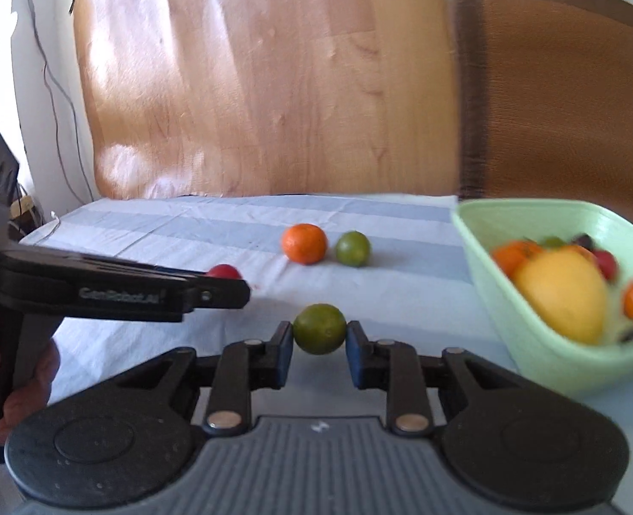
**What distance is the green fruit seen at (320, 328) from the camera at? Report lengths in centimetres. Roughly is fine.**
13 cm.

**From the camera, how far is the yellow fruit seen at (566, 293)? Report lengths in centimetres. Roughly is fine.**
11 cm.

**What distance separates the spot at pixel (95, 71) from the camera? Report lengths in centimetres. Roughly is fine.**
48 cm.

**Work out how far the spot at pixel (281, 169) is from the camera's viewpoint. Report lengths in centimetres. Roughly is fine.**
46 cm.

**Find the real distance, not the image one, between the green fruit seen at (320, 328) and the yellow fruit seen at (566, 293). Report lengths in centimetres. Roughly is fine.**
12 cm.

